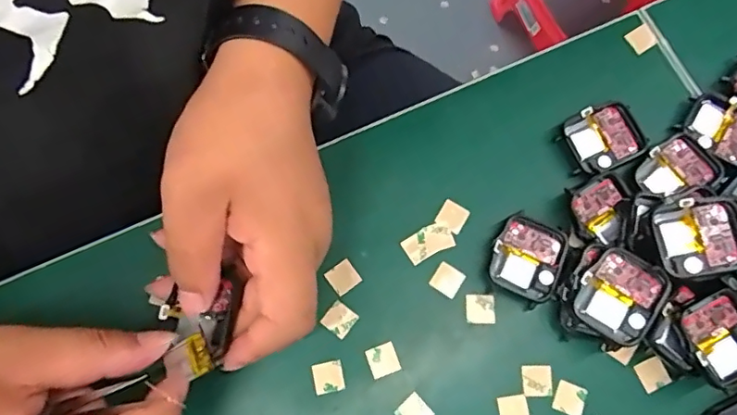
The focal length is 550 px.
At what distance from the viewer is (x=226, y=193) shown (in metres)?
0.235

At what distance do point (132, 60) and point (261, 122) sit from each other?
0.242 feet

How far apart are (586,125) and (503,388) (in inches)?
6.22

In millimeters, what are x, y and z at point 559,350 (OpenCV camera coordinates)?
(103, 77, 297)

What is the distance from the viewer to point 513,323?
30.1 centimetres

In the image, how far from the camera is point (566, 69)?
35.1cm

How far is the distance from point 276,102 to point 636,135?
0.689ft

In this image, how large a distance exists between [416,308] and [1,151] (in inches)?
8.58

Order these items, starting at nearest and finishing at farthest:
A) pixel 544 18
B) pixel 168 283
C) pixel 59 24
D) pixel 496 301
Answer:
pixel 59 24, pixel 168 283, pixel 496 301, pixel 544 18

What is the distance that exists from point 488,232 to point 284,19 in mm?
158

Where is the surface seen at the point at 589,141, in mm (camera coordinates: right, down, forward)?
(129, -39, 321)

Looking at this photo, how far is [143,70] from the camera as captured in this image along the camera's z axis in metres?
0.268

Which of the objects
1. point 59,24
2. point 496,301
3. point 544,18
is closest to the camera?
point 59,24

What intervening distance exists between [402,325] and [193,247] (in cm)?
12.0

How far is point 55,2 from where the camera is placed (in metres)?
0.216

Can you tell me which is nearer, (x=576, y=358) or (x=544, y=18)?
(x=576, y=358)

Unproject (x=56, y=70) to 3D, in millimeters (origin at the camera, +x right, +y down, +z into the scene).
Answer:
(-139, -61, 245)

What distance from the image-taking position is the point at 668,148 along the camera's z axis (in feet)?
1.039

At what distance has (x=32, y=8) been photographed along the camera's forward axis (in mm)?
214

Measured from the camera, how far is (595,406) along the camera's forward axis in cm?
28.9

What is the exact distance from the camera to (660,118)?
0.336 metres

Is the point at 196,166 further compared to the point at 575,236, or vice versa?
the point at 575,236

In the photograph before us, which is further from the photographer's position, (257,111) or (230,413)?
(230,413)
